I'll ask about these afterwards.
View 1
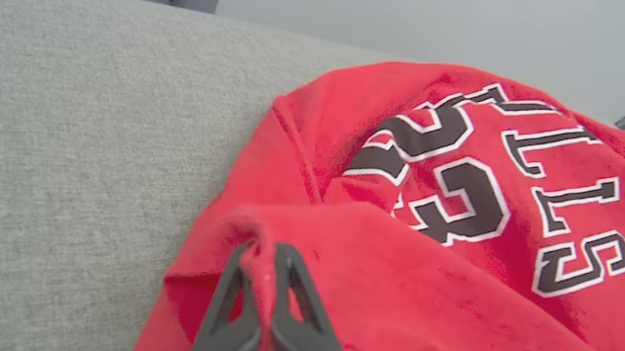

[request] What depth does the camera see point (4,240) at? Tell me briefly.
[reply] The depth at point (4,240) is 14.4cm.
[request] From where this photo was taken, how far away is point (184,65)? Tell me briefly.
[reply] Point (184,65) lies at roughly 24.1cm from the camera.
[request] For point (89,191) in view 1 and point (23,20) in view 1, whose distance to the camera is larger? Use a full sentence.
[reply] Ranking point (89,191) in view 1 and point (23,20) in view 1 by depth, the farther comes out as point (23,20) in view 1.
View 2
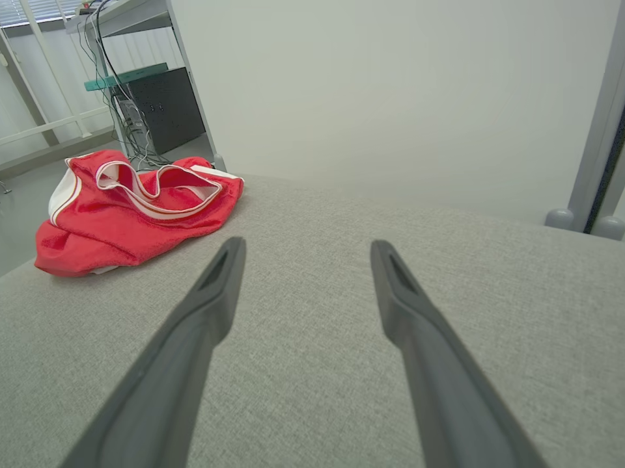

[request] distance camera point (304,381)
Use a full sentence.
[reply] Seen from the camera, point (304,381) lies at a depth of 20.3cm.
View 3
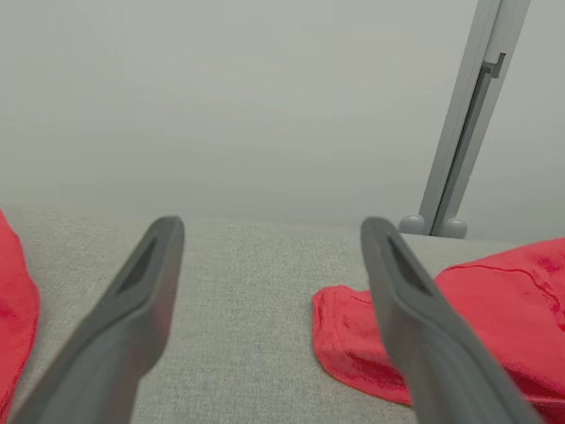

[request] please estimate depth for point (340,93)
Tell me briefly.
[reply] Point (340,93) lies at roughly 65.6cm from the camera.
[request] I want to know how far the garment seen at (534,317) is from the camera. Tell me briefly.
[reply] The depth of the garment seen at (534,317) is 27.2cm.
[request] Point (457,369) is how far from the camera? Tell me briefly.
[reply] The range from the camera to point (457,369) is 6.7cm.
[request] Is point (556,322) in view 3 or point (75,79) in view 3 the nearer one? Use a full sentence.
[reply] Point (556,322) in view 3 and point (75,79) in view 3 differ in depth, and the closer of them is point (556,322) in view 3.
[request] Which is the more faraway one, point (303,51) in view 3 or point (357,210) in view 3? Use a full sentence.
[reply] Checking point (303,51) in view 3 against point (357,210) in view 3, the farther from the camera turns out to be point (357,210) in view 3.
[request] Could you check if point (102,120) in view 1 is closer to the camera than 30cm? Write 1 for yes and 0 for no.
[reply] 1
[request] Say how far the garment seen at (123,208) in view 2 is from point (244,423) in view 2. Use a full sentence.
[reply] The distance of the garment seen at (123,208) in view 2 from point (244,423) in view 2 is about 27.3cm.
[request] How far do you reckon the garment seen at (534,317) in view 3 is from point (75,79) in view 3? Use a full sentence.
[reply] The Euclidean distance from the garment seen at (534,317) in view 3 to point (75,79) in view 3 measures 64.1cm.
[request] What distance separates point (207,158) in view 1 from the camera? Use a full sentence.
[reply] Seen from the camera, point (207,158) in view 1 lies at a depth of 20.5cm.
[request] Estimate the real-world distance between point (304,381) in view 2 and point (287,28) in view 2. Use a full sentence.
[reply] Taking depth into account, point (304,381) in view 2 and point (287,28) in view 2 are 74.1cm apart.
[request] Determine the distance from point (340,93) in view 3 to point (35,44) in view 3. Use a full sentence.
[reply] distance from point (340,93) in view 3 to point (35,44) in view 3 is roughly 43.2cm
